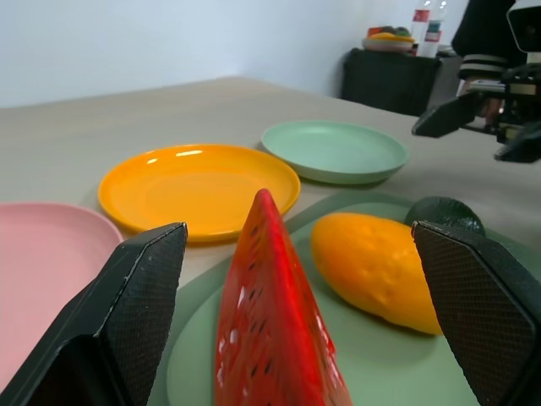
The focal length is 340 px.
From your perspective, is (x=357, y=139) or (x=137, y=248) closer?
(x=137, y=248)

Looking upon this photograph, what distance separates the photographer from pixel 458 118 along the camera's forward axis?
0.28 metres

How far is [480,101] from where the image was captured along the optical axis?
0.900ft

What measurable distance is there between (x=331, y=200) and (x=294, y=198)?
0.174 ft

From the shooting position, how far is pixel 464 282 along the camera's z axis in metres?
0.08

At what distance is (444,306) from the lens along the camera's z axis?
8.4 cm

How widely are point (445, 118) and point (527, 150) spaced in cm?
7.0

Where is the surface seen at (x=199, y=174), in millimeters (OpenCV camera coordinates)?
(-80, -34, 380)

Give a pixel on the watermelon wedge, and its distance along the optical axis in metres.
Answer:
(270, 312), 0.123 metres

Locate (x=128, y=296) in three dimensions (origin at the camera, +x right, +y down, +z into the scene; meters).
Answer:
(-0.027, 0.018, 0.065)

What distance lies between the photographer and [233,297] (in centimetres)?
17.2

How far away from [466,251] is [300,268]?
0.09m

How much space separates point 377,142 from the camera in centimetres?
48.2

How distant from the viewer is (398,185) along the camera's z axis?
0.39 meters

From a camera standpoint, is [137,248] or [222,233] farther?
[222,233]

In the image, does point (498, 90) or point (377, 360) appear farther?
point (498, 90)

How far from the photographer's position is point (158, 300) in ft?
0.26

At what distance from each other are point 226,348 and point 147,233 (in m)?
0.10

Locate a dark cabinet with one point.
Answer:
(397, 72)
